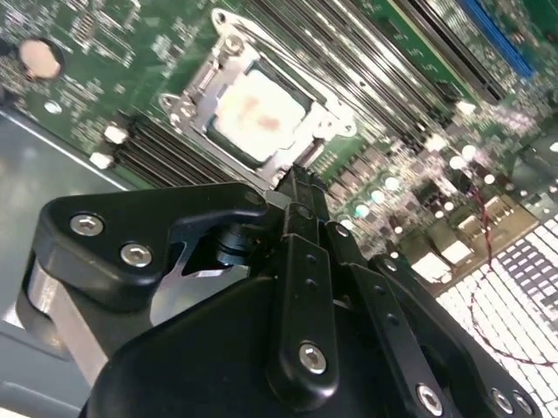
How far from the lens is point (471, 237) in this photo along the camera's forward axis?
0.757 feet

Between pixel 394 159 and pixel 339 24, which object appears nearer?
pixel 339 24

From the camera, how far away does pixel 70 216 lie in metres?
0.070

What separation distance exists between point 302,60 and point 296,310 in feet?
0.513

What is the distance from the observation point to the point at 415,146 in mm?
201

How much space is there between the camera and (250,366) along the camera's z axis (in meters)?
0.063

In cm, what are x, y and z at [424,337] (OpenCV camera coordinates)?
(4.2, 3.7, 9.7)

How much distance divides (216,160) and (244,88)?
0.051 meters

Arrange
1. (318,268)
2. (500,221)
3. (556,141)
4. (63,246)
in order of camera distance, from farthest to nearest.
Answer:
(500,221)
(556,141)
(318,268)
(63,246)

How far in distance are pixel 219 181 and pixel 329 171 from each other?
0.236 feet

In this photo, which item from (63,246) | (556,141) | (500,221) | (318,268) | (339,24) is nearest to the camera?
(63,246)

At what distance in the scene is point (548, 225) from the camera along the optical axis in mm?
197

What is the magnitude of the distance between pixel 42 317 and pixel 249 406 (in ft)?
0.170

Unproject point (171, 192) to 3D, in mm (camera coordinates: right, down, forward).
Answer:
(-29, -4, 94)

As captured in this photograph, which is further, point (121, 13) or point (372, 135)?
point (372, 135)

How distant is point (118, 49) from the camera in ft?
0.621

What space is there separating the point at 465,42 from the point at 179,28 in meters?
0.154

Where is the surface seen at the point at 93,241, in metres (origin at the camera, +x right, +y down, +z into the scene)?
(-0.036, 0.007, 0.068)

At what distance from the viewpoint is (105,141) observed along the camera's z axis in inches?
7.81

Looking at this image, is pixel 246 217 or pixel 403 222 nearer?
pixel 246 217

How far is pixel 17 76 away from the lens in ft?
0.646

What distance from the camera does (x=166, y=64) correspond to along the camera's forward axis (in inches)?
7.60

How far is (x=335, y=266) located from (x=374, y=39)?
137 mm
